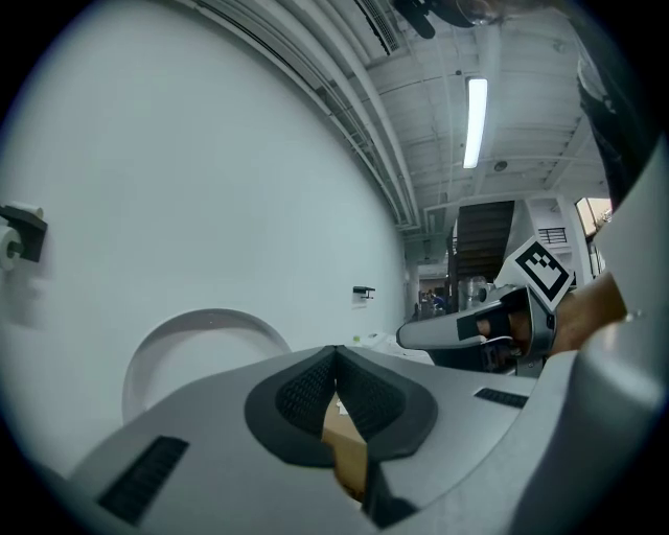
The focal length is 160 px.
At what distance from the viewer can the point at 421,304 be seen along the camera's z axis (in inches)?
179.15

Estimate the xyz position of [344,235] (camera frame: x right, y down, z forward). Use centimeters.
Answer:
(9.9, -25.5, 121.6)

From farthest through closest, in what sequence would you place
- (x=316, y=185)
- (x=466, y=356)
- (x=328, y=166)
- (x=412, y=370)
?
(x=328, y=166)
(x=316, y=185)
(x=466, y=356)
(x=412, y=370)

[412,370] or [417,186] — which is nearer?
[412,370]

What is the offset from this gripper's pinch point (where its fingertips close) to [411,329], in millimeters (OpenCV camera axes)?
(71, 8, 32)

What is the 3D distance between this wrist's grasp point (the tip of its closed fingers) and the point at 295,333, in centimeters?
68.4

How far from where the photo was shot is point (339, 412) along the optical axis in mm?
382

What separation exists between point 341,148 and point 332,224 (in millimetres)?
902

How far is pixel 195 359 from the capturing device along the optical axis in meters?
0.197

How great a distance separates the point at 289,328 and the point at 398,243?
3137mm

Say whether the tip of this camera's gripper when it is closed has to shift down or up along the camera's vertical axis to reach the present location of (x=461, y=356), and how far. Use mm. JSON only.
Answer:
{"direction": "down", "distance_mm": 40}

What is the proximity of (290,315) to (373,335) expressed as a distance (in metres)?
0.664

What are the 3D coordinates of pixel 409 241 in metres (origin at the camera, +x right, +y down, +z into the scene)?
(2.149, -0.733, 4.104)

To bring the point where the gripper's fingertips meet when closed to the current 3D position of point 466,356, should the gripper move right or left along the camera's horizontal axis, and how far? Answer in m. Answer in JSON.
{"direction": "right", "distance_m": 0.133}

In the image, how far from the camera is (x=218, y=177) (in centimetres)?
45.9

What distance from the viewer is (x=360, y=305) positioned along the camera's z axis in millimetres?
1358

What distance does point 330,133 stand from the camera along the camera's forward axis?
1196mm

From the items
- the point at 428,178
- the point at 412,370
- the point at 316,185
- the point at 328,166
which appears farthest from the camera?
the point at 428,178

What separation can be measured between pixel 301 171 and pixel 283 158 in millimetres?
140

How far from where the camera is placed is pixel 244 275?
0.538 meters

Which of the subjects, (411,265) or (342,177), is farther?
(411,265)

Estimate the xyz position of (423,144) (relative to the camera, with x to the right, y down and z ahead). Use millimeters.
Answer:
(1176, -1581, 1546)

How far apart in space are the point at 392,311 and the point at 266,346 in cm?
239.1

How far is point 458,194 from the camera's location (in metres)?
2.350

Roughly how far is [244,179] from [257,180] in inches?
2.65

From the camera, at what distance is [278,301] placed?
66.0 centimetres
